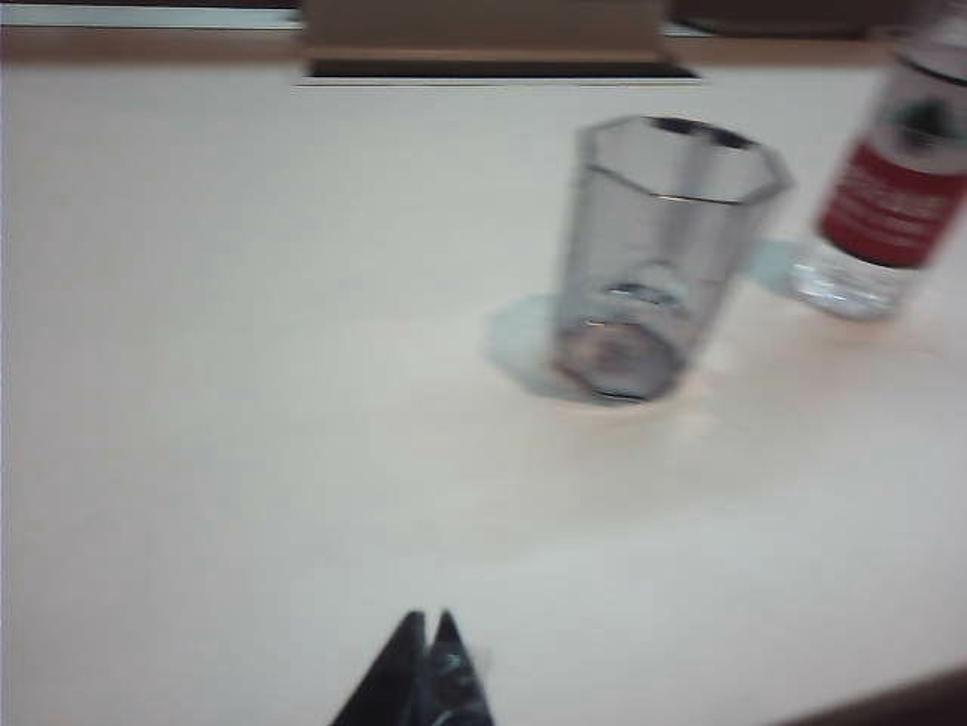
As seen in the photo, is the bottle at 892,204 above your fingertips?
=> Yes.
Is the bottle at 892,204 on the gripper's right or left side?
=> right
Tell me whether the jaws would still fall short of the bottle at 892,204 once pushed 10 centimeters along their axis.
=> Yes.
